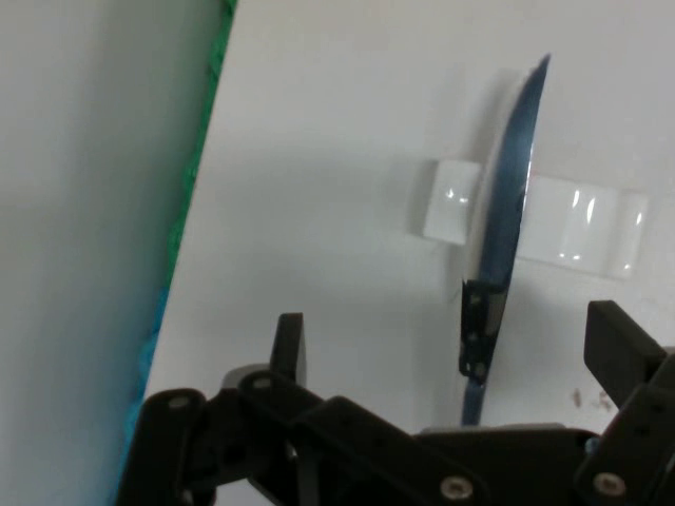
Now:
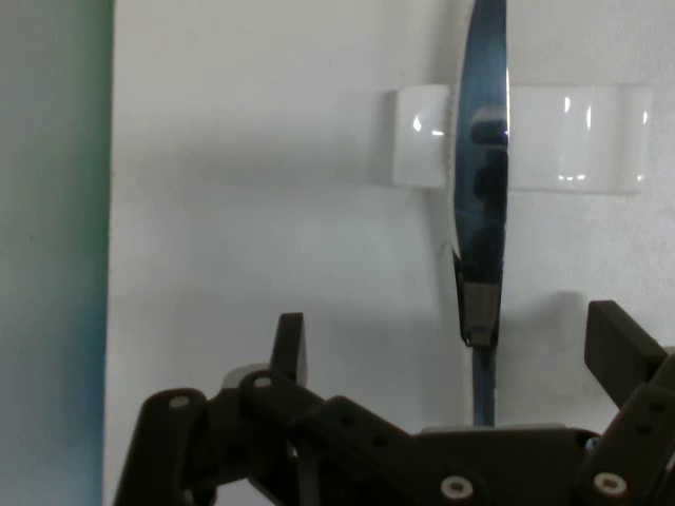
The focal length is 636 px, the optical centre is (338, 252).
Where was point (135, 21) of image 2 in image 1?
[237, 69]
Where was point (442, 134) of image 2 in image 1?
[469, 202]
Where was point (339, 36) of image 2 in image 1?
[399, 109]
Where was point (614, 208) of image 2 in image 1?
[604, 289]
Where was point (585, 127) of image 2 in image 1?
[587, 217]
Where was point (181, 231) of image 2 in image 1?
[240, 244]
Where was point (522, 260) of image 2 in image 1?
[520, 319]
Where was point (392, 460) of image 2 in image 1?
on the gripper
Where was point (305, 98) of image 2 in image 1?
[363, 154]
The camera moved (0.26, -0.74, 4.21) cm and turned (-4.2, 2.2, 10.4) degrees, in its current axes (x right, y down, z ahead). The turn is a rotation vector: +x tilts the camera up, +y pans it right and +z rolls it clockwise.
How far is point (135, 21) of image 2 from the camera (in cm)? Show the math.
Same point in image 1: (237, 69)
Lens distortion: small
Without the rotation = (237, 69) rotated by (4.2, -2.2, -10.4) degrees = (172, 40)
Disparity in x = 172 − 135 = 37 px
Pixels from centre = 172 − 338 = -166 px
Depth = (focal length × move right − pixels from centre × move ahead) ÷ disparity = (636 × 0.26 − (-166) × 4.21) ÷ 37 = (165.36 − (-698.86)) ÷ 37 = 864.22 ÷ 37 = 23.4 cm
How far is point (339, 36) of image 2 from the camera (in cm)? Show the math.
Same point in image 1: (399, 109)
Lens distortion: small
Without the rotation = (399, 109) rotated by (4.2, -2.2, -10.4) degrees = (344, 53)
Disparity in y = 53 − 36 = 17 px
Pixels from centre = 53 − 252 = -199 px
Depth = (focal length × move down − pixels from centre × move ahead) ÷ disparity = (636 × (-0.74) − (-199) × 4.21) ÷ 17 = (-470.64 − (-837.79)) ÷ 17 = 367.15 ÷ 17 = 21.6 cm
